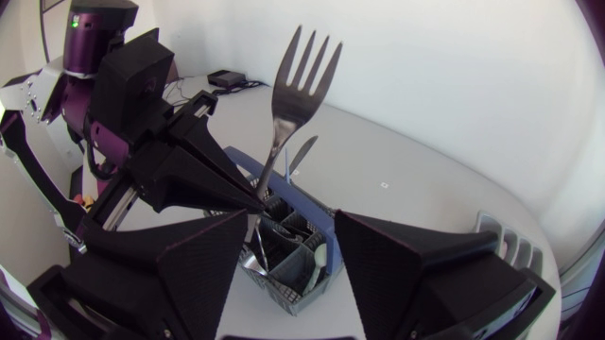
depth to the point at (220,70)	119.6 cm
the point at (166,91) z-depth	118.0 cm
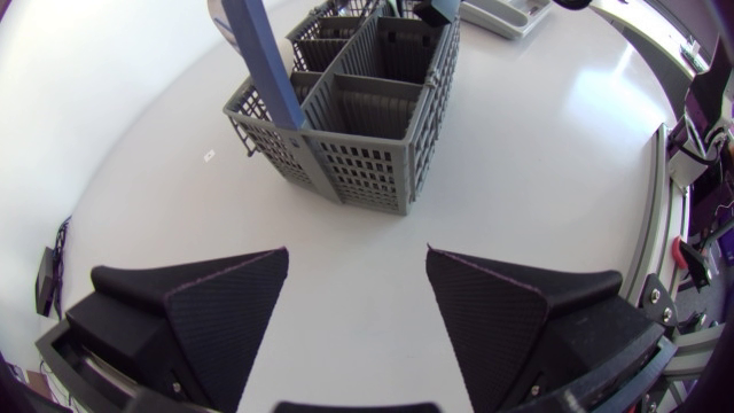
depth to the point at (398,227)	23.5 cm
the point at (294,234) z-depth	25.2 cm
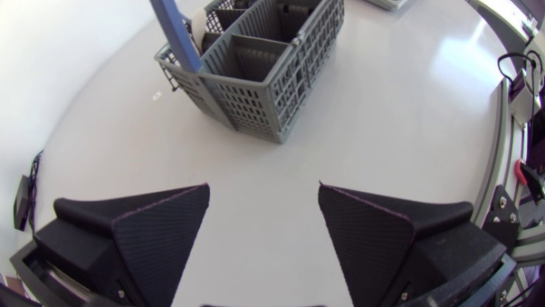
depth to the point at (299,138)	24.9 cm
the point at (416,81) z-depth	24.8 cm
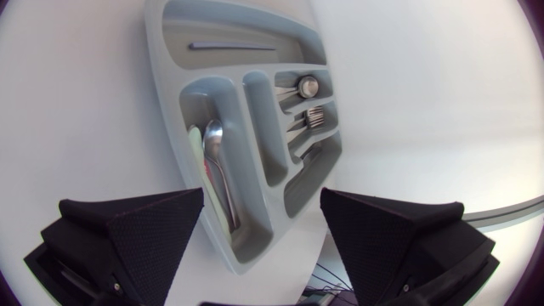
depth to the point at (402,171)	57.6 cm
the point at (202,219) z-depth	14.8 cm
